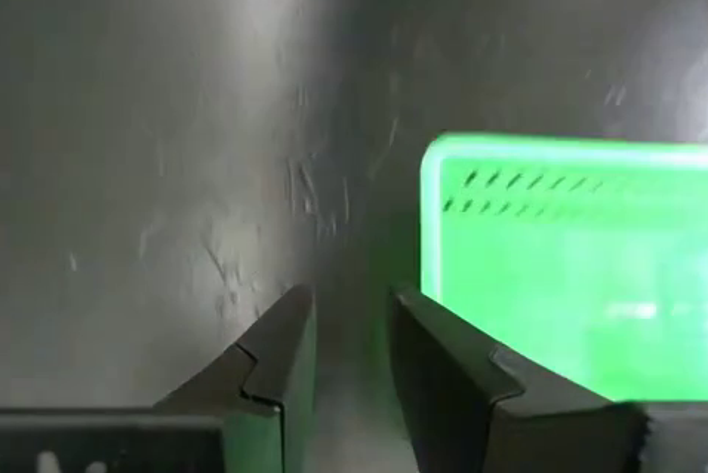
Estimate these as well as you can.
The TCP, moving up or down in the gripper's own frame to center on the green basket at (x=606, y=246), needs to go 0.8in down.
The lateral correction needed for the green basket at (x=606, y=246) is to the right.
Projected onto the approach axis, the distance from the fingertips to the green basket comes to 3.3in.
